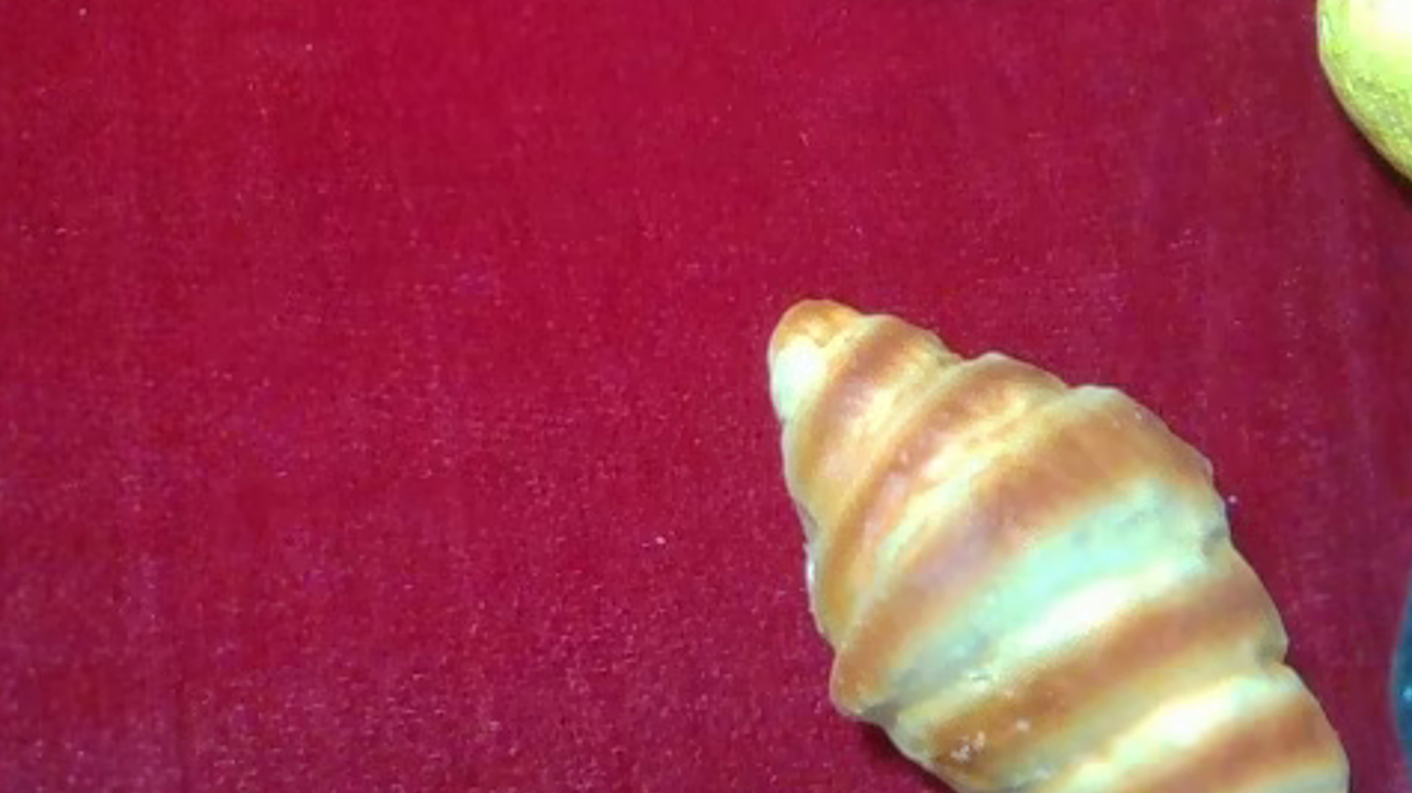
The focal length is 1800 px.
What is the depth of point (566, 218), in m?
0.417
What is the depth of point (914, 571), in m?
0.328
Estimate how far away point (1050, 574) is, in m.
0.321
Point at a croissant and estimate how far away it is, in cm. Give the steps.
Location: (1035, 598)
Endpoints: (821, 630), (1233, 550)
Apparent span = sqrt((1233 - 821)^2 + (630 - 550)^2) = 420 px
Real span ≈ 7.7 cm
Distance = focal length * real span / apparent span = 1800 * 7.7 / 420 = 33.0 cm
